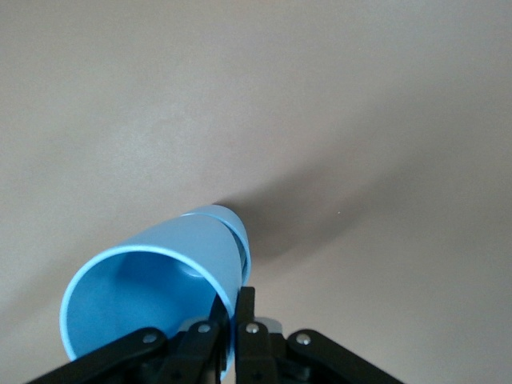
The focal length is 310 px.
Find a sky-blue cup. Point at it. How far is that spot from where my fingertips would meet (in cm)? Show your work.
Where the fingertips would meet: at (237, 305), depth ≈ 16.4 cm
Sky-blue cup: at (161, 279), depth ≈ 19.0 cm
Forward = object depth − fingertip depth = 19.0 − 16.4 = 2.6 cm
Right of the fingertips ≈ -4.9 cm
Down from the fingertips ≈ -0.6 cm
Distance = √(forward² + right² + down²) = √(2.6² + (-4.9)² + (-0.6)²) = 5.6 cm
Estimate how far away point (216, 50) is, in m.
0.315
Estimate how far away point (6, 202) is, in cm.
33.8
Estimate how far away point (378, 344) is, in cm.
35.8
